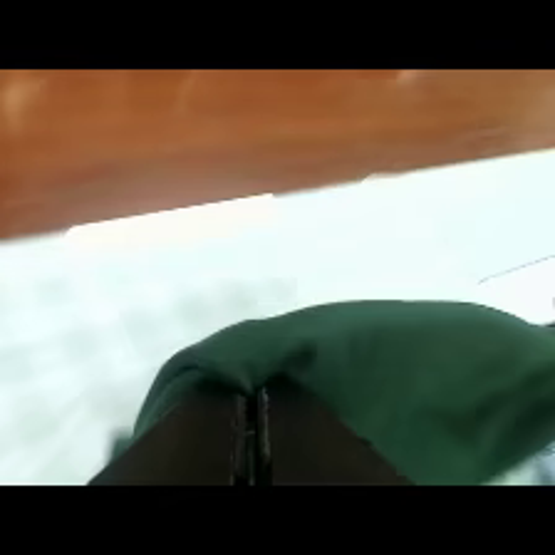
Operator: I want to know how far the spot at pixel <107, 434> is from the camera. Tell me briefly.
Robot: 63.7 cm or so.
Operator: Where along the depth axis is the spot at pixel <484, 283>, counting from the camera? Tell me briefly.
Robot: 104.2 cm, roughly.
Operator: From this vantage point, how far off is the spot at pixel <130, 405>? Tell me briefly.
Robot: Close to 66.5 cm.
Operator: How far from the camera would you say the spot at pixel <283, 246> is? Tell me briefly.
Robot: About 89.2 cm from the camera.
Operator: From where this photo was taken, how far away is the spot at pixel <395, 196>? Tell me briefly.
Robot: About 106.9 cm from the camera.
Operator: Is the spot at pixel <531, 194> less than 200 cm away from where the picture was taken?
Robot: Yes.
Operator: Distance of the spot at pixel <377, 283> from the lens? Tell me briefly.
Robot: The depth is 93.3 cm.
Operator: I want to know how far the spot at pixel <283, 246> is from the spot at pixel <130, 405>. Tell me briefly.
Robot: About 34.8 cm apart.
